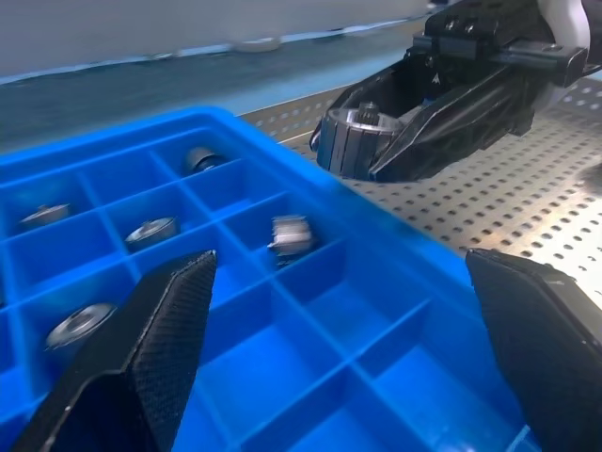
Q: Could you estimate how far pixel <133, 248> is from the camera in cm?
A: 21.3 centimetres
Q: From this vantage point, how far off is pixel <424, 110> in cm?
A: 14.6 centimetres
Q: Depth-wise, pixel <324, 277> or pixel <451, 398>: which comes first?
A: pixel <451, 398>
Q: closer to camera: pixel <361, 399> or pixel <534, 221>?
A: pixel <361, 399>
Q: Tell me if pixel <427, 150> is nearer to the camera than 7 centimetres.
A: no
